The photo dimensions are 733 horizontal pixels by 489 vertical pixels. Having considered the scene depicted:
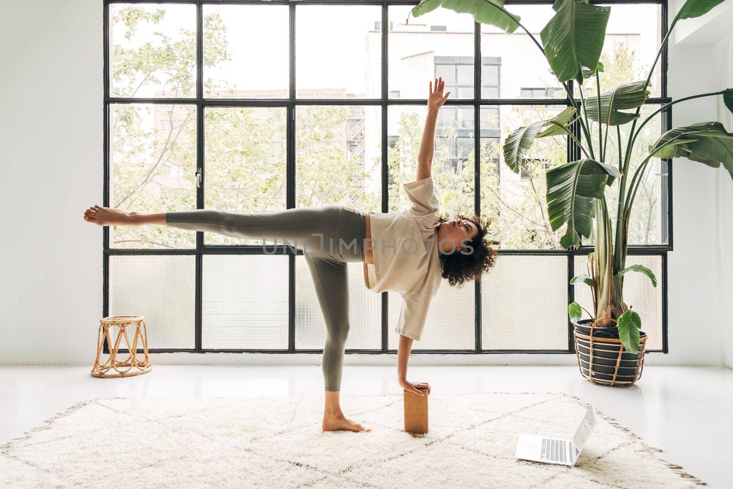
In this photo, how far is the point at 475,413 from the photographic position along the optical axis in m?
2.49

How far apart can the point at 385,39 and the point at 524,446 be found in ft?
9.66

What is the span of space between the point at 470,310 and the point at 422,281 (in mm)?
1597

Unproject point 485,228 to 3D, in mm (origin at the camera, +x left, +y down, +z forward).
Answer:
(-581, -80, 2297)

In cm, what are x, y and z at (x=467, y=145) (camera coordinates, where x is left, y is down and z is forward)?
(-78, -76, 365)

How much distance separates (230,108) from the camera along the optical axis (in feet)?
11.9

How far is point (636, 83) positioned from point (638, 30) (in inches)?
36.8

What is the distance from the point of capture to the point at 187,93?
3617 mm

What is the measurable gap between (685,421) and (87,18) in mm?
4694

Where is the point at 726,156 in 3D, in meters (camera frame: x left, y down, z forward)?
(-2.19, -0.53, 2.87)

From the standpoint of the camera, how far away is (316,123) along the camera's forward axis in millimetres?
3627

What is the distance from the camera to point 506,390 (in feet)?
9.69

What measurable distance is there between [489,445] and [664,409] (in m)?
1.22

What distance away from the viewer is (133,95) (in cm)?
365

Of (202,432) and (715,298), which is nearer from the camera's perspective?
(202,432)

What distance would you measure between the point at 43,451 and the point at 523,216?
3.25m

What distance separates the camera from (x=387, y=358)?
3.62 metres

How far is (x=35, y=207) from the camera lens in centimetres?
357

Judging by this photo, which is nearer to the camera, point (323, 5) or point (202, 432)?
point (202, 432)

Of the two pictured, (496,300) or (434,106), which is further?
(496,300)

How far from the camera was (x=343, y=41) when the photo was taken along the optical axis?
12.0 feet
